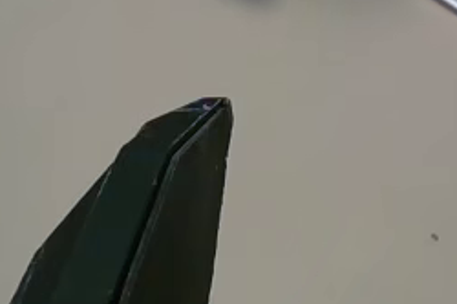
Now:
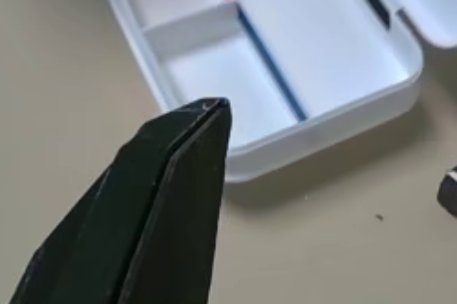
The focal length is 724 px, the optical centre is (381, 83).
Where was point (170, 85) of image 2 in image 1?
hidden
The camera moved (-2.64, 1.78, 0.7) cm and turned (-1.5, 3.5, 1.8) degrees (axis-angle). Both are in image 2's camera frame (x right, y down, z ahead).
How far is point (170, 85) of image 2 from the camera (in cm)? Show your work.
Match in image 1: hidden, so can't triangulate
Depth by eye ≈ 24.2 cm
